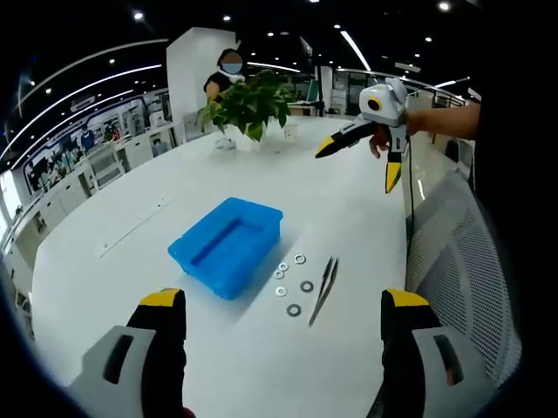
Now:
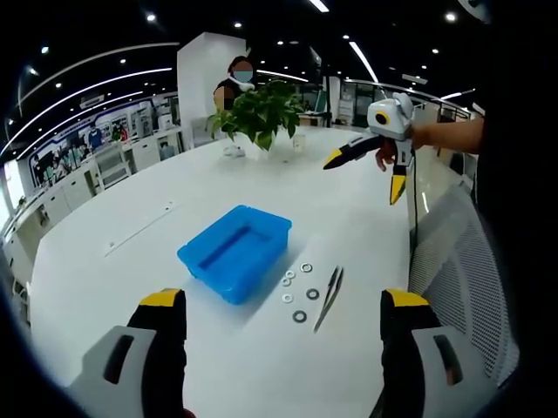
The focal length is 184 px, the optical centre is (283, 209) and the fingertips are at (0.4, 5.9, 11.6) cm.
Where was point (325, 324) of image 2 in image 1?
[321, 317]
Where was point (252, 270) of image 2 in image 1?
[244, 264]
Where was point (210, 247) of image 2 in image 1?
[201, 242]
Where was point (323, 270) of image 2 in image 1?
[316, 261]
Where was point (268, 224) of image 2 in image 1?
[259, 215]
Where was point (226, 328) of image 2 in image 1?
[220, 324]
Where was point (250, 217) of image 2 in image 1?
[241, 209]
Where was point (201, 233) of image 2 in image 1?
[192, 228]
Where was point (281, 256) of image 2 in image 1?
[273, 248]
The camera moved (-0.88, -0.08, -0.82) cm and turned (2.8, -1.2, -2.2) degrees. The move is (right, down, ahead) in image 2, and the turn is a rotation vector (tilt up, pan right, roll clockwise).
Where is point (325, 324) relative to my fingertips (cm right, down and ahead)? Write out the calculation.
In image 1: (321, 317)
Lens distortion: too large to triangulate
Depth ≈ 20.6 cm
Right of the camera ≈ 5.7 cm
Down from the camera ≈ 15.5 cm
From the fingertips = (right, down, depth) - fingertips = (5.7, 15.5, 20.6) - (0.4, 5.9, 11.6) = (5.3, 9.6, 9.0) cm
Between the fingers? no
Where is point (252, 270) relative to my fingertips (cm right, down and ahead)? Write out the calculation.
In image 1: (244, 264)
Lens distortion: small
Without the rotation = (244, 264) rotated by (-2.8, 1.2, 2.2) degrees = (245, 272)
Shift in x = 245 - 252 = -7 px, too small to triangulate
Depth ≈ 23.7 cm
Right of the camera ≈ -4.1 cm
Down from the camera ≈ 8.3 cm
From the fingertips = (right, down, depth) - fingertips = (-4.1, 8.3, 23.7) - (0.4, 5.9, 11.6) = (-4.5, 2.4, 12.1) cm
Between the fingers? no
